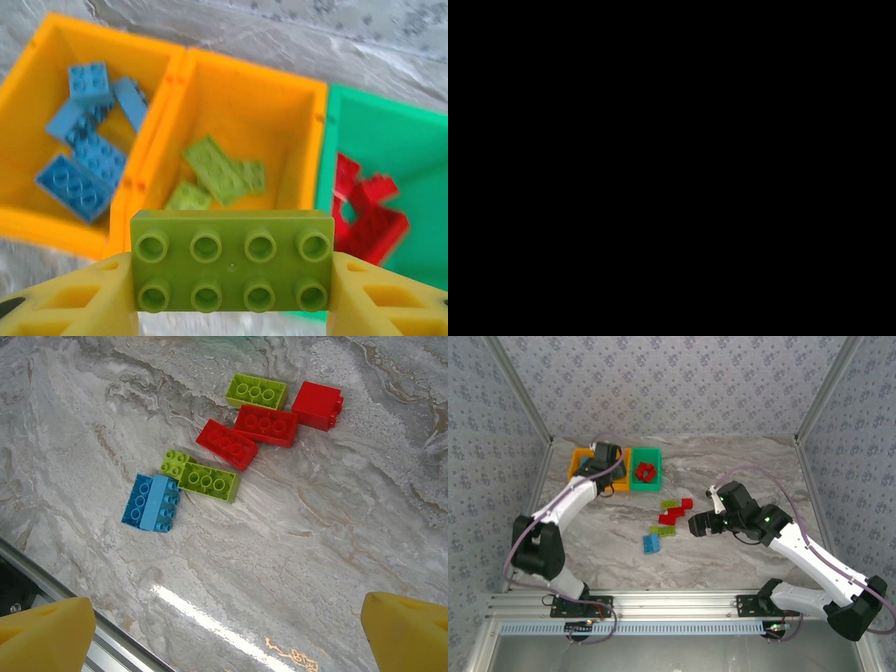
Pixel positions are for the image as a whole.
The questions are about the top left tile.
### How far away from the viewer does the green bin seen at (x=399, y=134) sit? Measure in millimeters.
239 mm

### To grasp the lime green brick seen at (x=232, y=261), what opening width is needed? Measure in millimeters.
31 mm

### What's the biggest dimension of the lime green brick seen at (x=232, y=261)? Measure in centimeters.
5.9 cm

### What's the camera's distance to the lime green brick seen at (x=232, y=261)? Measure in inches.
3.2 in

